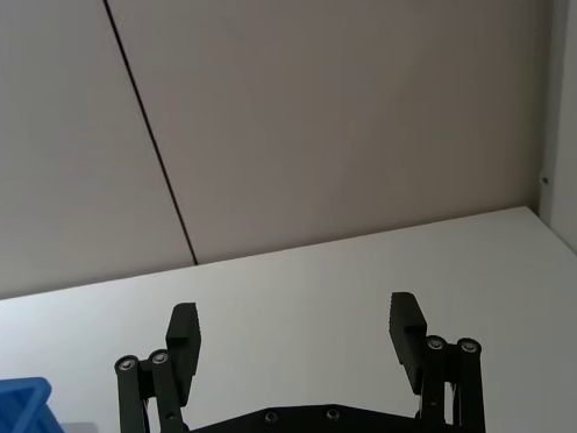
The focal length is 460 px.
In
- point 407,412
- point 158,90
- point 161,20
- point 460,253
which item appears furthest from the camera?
point 460,253

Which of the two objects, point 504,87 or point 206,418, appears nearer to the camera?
point 206,418

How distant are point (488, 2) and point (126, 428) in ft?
1.570

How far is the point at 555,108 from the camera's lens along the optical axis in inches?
18.14

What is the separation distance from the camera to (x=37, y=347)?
1.659 feet

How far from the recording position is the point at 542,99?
49.4 cm

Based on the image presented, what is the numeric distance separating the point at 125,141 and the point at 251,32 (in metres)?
0.187

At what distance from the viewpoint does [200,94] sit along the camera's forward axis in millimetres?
483

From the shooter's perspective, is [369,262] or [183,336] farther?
[369,262]

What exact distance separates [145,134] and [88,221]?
0.464 feet

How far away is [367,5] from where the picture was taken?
44.1cm

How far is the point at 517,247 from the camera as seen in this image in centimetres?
50.1

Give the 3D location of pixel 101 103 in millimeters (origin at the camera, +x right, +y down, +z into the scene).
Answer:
(-201, -122, 484)

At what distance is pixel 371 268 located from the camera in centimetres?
51.8

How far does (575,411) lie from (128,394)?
33.8 centimetres

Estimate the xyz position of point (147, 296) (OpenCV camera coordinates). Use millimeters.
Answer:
(-169, 95, 548)

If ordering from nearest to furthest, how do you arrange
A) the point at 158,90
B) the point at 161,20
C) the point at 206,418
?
the point at 206,418 → the point at 161,20 → the point at 158,90

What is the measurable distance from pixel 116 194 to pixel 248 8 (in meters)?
0.264

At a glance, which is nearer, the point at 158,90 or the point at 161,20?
the point at 161,20

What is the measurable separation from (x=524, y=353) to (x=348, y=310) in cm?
15.9

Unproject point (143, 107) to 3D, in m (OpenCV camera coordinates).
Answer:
(-0.158, -0.119, 0.491)

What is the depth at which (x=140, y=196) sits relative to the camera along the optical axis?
1.780 feet

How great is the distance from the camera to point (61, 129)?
498 millimetres
